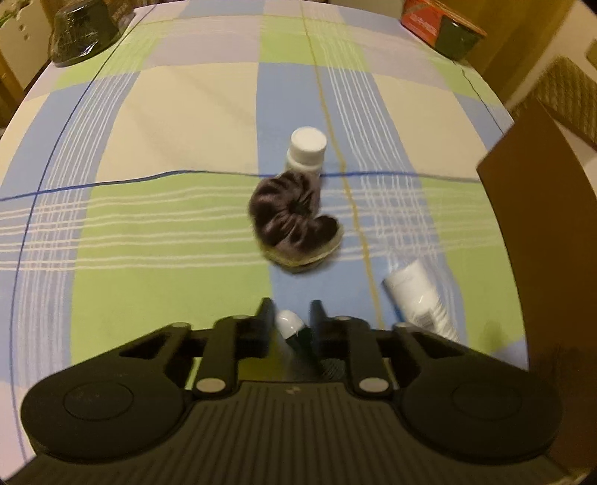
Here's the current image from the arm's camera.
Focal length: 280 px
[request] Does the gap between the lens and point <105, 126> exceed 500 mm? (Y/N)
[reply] N
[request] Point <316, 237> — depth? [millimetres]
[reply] From the look of it, point <316, 237> is 161 mm from the camera.
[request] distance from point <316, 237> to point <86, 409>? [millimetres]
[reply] The 3D distance between point <316, 237> and point <86, 409> comes to 141 mm.
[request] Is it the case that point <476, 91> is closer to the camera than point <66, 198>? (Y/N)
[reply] N
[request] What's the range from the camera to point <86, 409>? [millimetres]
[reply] The distance between the lens and point <86, 409> is 39 mm.
